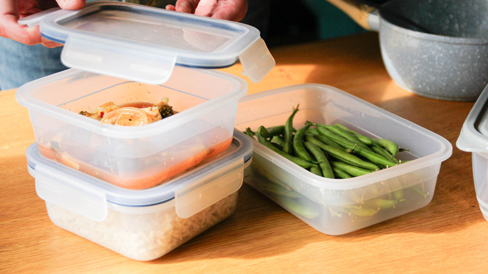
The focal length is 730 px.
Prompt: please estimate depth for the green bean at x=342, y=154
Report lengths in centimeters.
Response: That's 68 cm.

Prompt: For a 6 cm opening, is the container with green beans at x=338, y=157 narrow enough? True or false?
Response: false

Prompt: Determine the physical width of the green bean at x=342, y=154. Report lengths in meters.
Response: About 0.01 m.

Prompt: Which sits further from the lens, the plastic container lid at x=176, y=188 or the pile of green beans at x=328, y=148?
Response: The pile of green beans is further.

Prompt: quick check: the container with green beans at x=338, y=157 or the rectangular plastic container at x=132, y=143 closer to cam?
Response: The rectangular plastic container is the nearer one.

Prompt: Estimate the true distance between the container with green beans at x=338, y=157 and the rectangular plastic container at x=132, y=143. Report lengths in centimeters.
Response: Roughly 22 cm in a straight line.

